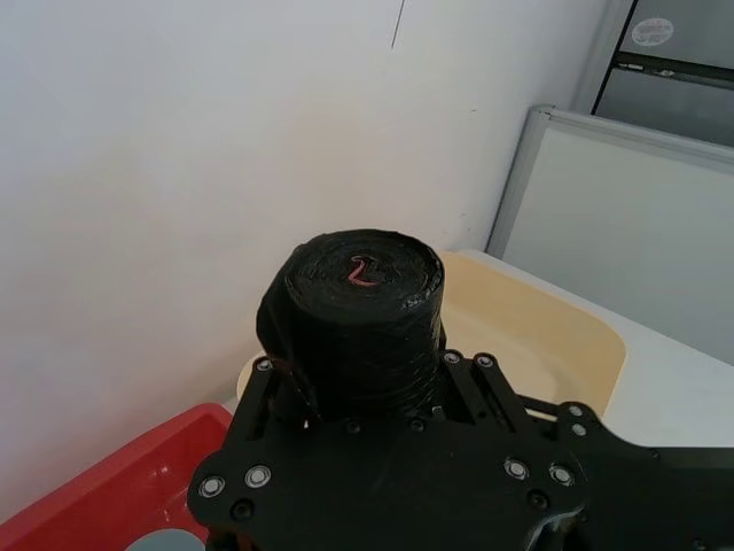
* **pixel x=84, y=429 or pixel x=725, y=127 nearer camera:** Pixel x=84, y=429
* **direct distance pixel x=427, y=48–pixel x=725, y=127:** 0.95 metres
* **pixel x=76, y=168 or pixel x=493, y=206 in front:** Pixel x=76, y=168
